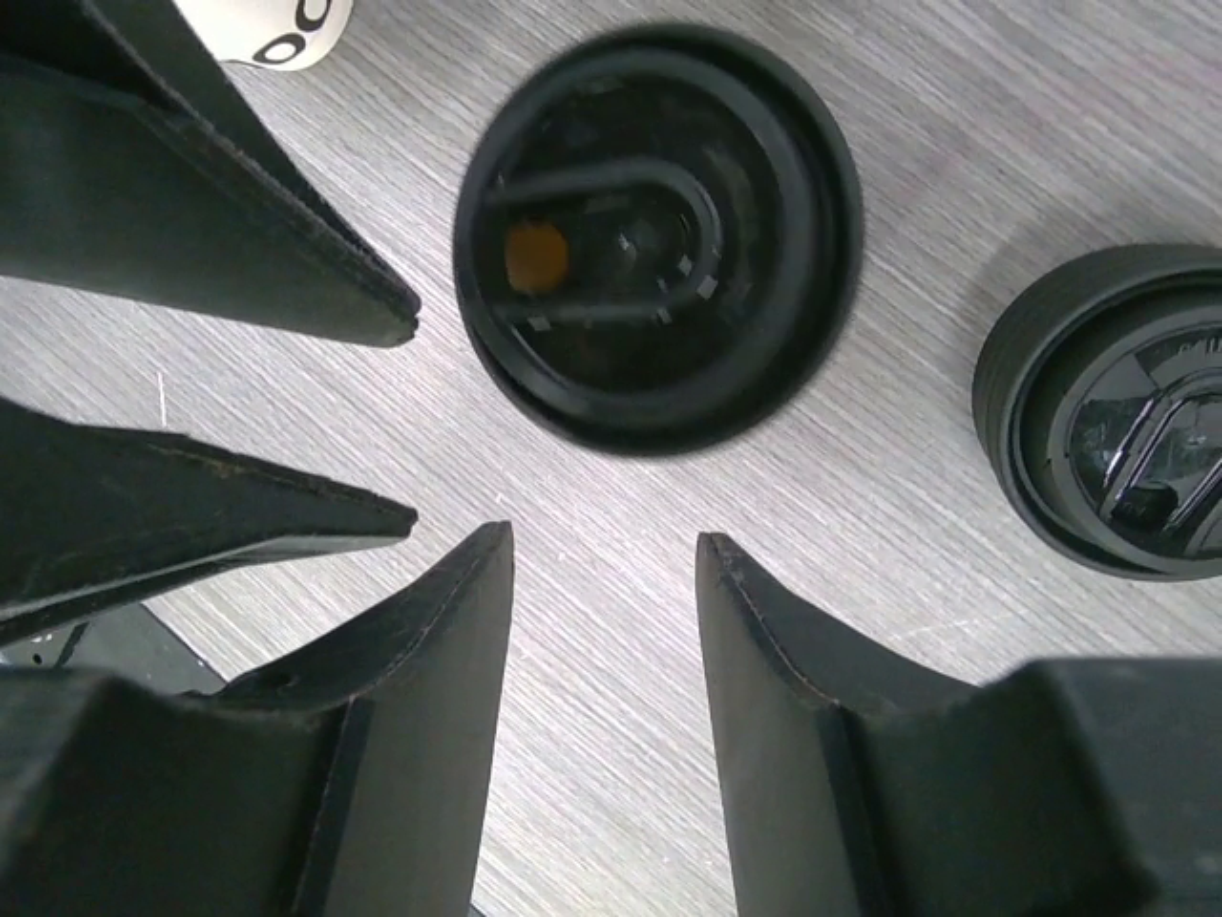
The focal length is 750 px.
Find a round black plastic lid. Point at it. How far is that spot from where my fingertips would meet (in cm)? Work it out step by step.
Where the fingertips would meet: at (599, 548), depth ≈ 14.9 cm
Round black plastic lid: at (659, 218), depth ≈ 14.5 cm
Forward = object depth - fingertip depth = 14.5 - 14.9 = -0.4 cm
Right of the fingertips ≈ 1.2 cm
Down from the fingertips ≈ -6.4 cm
Straight-line distance = sqrt(forward^2 + right^2 + down^2) = sqrt((-0.4)^2 + 1.2^2 + (-6.4)^2) = 6.5 cm
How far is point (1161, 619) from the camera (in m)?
0.25
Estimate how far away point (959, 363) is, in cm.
24.6
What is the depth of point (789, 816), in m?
0.07
